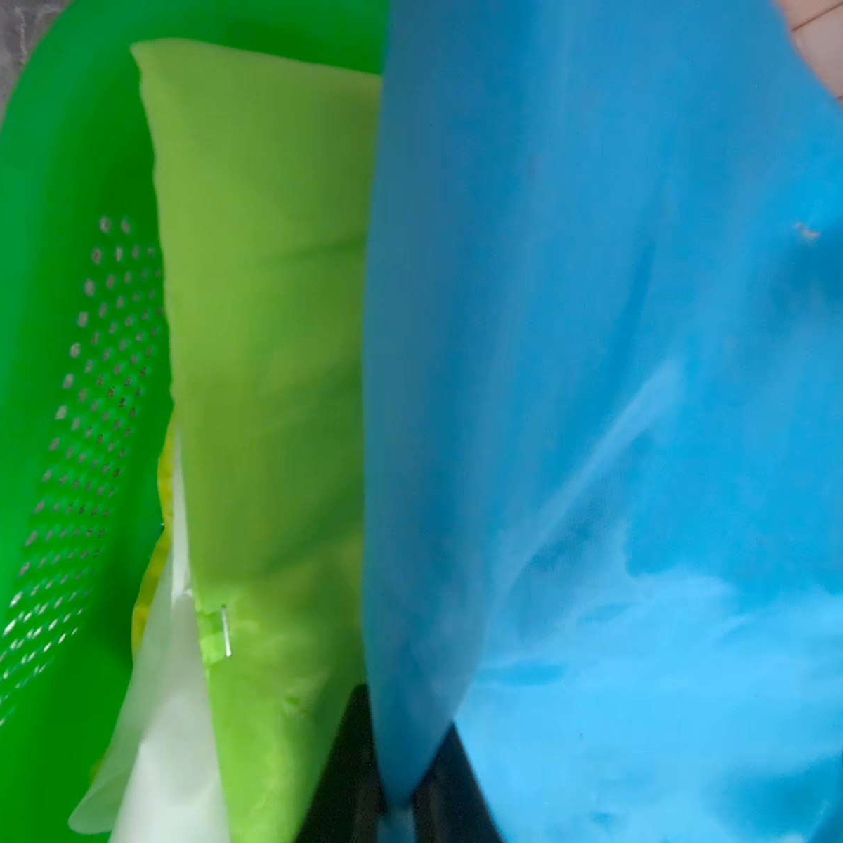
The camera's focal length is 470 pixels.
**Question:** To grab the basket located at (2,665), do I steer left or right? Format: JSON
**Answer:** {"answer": "left"}

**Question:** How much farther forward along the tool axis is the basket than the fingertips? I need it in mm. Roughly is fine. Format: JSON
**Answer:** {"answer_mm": 17}

